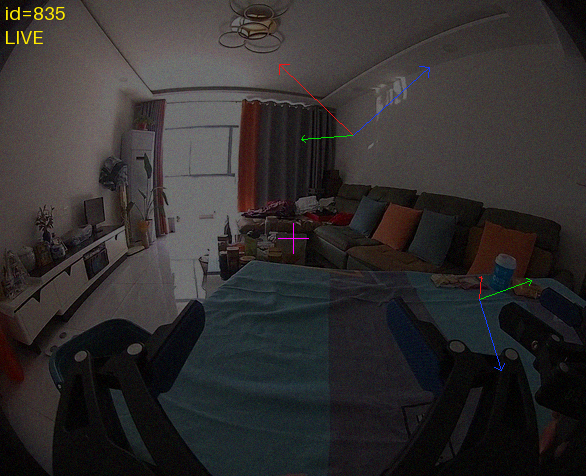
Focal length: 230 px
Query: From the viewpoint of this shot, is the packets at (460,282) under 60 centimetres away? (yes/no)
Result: yes
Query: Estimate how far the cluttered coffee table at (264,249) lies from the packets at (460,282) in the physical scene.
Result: approx. 98.3 centimetres
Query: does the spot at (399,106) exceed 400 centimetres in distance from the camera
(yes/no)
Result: no
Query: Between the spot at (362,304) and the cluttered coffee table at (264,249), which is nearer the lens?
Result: the spot at (362,304)
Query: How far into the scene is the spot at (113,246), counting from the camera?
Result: approx. 193.7 centimetres
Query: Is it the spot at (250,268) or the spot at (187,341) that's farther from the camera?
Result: the spot at (250,268)
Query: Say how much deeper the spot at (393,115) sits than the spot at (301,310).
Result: approx. 204.7 centimetres
